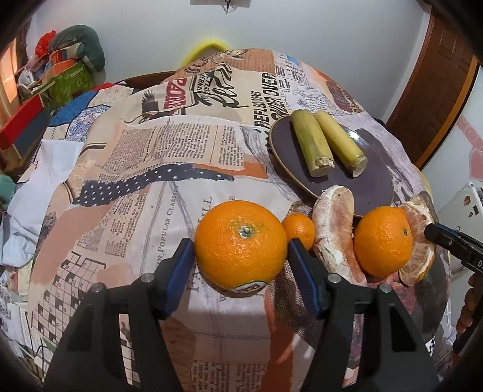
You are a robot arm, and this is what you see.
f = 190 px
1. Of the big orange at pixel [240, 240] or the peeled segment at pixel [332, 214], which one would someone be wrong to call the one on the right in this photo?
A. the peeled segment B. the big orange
B.
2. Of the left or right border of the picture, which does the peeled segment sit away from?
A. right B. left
B.
